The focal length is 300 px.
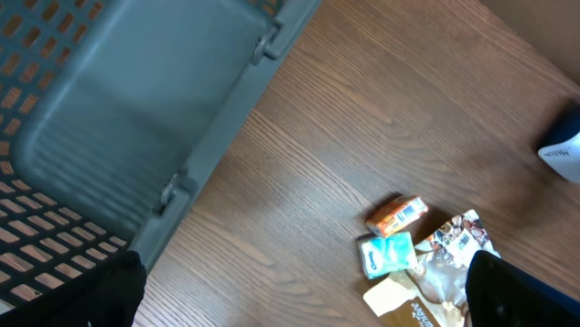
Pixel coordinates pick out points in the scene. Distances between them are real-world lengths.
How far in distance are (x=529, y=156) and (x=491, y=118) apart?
89mm

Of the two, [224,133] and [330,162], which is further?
[330,162]

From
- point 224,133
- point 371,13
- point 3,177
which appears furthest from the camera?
point 371,13

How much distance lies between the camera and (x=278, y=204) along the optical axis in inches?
17.45

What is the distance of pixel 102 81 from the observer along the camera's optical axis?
40.3 centimetres

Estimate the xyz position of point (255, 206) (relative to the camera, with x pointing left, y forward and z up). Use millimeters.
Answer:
(51, 440, -64)

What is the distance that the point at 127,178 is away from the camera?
0.401 m

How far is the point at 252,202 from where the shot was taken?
0.440m

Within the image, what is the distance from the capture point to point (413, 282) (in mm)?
425

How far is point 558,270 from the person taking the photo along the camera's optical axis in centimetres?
47.7

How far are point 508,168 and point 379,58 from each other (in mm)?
276

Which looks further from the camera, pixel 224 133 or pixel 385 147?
pixel 385 147

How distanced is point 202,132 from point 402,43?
1.122 ft

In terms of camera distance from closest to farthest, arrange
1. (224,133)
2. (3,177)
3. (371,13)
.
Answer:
(224,133), (3,177), (371,13)

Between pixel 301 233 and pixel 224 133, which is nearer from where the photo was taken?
pixel 224 133

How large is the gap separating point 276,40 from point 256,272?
1.159 feet

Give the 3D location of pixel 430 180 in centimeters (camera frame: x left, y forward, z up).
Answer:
(-22.1, 46.6, -2.7)

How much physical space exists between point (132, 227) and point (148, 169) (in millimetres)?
80

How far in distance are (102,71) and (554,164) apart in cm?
69.7

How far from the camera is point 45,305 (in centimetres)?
6.1

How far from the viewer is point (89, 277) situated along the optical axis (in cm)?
7.3

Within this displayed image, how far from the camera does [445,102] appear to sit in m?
0.474

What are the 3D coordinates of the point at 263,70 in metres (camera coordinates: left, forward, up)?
(0.015, 0.175, 0.054)
